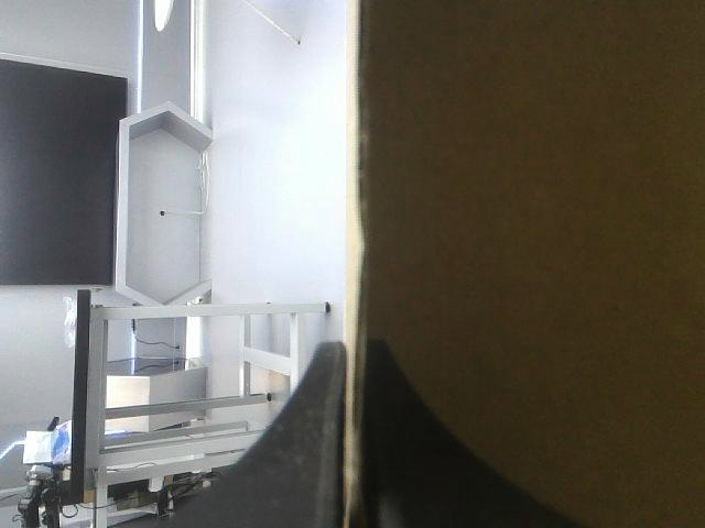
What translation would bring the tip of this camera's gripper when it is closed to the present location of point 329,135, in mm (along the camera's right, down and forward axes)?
(-92, -536, 2586)

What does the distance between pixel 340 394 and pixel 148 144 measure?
17.437 feet

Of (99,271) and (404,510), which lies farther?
(99,271)

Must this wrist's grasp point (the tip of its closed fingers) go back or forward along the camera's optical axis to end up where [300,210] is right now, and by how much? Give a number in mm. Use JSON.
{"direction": "forward", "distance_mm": 2940}

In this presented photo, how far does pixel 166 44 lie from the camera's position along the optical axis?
5.141m

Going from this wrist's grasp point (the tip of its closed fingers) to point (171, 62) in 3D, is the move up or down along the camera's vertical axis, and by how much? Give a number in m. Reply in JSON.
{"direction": "up", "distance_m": 1.680}

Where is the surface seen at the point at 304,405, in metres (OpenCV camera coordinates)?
(-0.007, 0.028, 0.089)

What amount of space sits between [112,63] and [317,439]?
5.558m

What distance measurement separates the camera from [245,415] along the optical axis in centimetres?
352.8

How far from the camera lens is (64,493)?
7.610 ft

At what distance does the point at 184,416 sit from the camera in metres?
3.411

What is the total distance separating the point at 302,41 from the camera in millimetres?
3036

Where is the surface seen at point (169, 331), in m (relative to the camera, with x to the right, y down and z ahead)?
(-1.713, 0.910, 5.237)

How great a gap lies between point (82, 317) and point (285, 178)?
4.793 feet

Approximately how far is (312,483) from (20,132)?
5370mm

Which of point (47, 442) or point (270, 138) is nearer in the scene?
point (47, 442)

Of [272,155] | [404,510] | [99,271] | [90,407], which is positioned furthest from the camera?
[99,271]

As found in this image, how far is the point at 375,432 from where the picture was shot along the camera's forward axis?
0.082 m

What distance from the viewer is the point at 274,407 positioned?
341.0 cm

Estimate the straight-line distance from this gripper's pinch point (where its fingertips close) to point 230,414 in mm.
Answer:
3640

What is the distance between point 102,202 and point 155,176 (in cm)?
50.5

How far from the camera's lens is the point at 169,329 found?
5.239 m

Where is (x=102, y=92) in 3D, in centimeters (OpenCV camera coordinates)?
(-219.2, -129.2, 491.6)

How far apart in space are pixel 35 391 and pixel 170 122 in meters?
2.539

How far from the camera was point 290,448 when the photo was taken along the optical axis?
7.6 cm

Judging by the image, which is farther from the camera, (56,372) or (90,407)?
(56,372)

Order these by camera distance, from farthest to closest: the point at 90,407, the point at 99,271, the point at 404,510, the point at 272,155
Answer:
the point at 99,271
the point at 272,155
the point at 90,407
the point at 404,510
